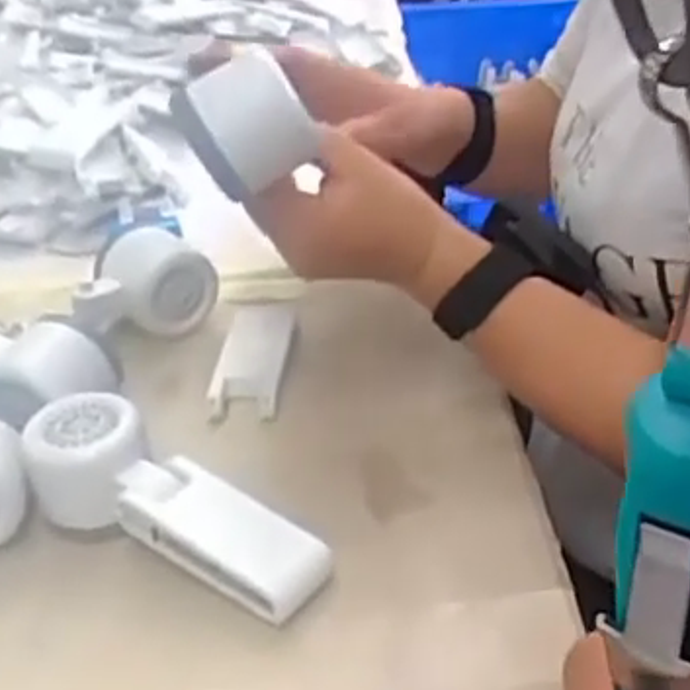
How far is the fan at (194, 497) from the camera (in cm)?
53.3
